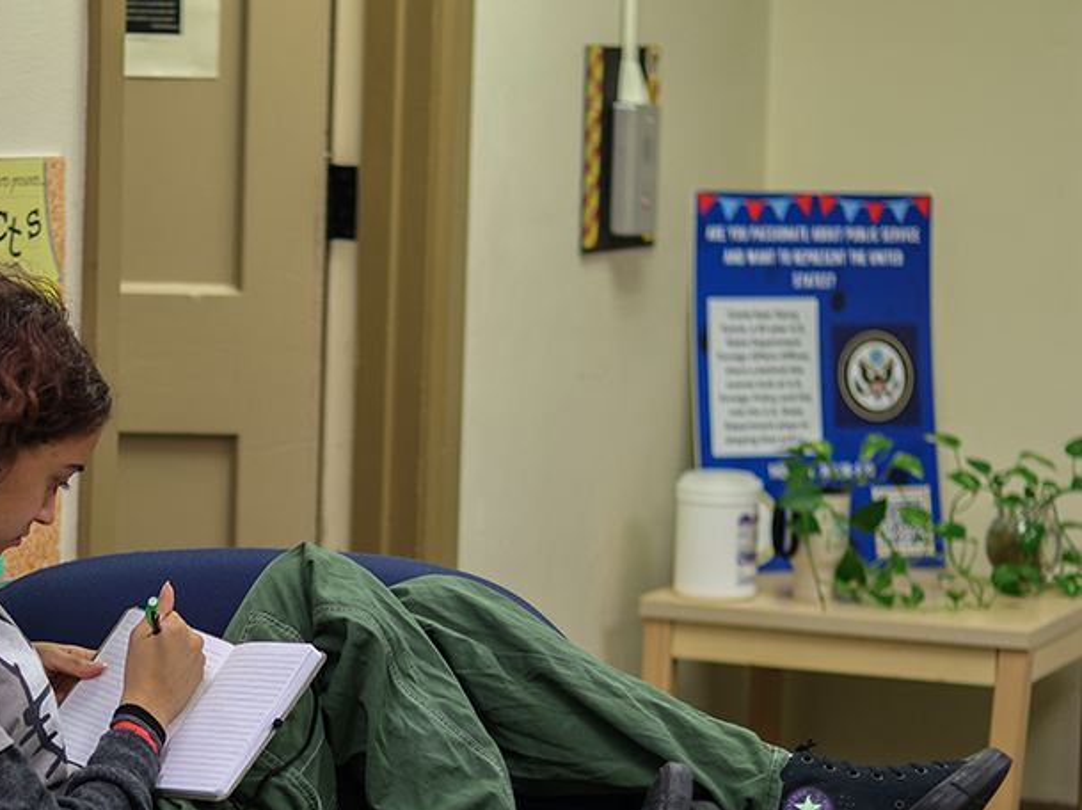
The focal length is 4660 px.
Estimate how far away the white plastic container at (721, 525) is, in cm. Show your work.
Endpoints: (721, 468), (721, 598)
Real size ≈ 18.9 cm
Size in the image = 598 − 468 = 130 px
Distance from the camera = focal length × real size ÷ size in the image = 4660 × 18.9 ÷ 130 = 677.5 cm
